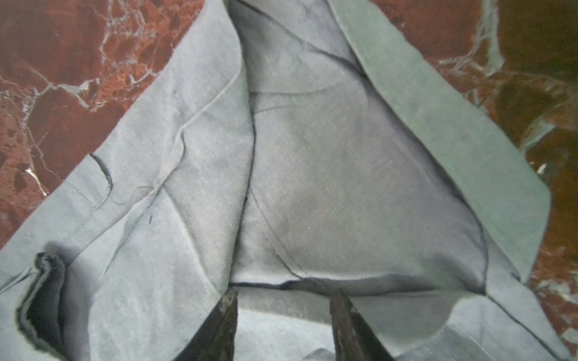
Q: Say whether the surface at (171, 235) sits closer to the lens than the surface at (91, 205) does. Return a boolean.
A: true
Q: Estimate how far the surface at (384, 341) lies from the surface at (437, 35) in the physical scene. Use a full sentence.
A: Going straight from the surface at (437, 35) to the surface at (384, 341) covers 164 millimeters.
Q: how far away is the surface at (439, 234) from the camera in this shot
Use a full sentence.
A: In camera coordinates, the surface at (439, 234) has a depth of 118 millimeters.
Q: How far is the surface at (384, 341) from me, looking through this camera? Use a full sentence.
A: The surface at (384, 341) lies at roughly 115 millimeters from the camera.
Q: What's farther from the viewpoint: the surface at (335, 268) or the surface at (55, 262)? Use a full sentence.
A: Comparing the surface at (55, 262) and the surface at (335, 268), the more distant object is the surface at (55, 262).
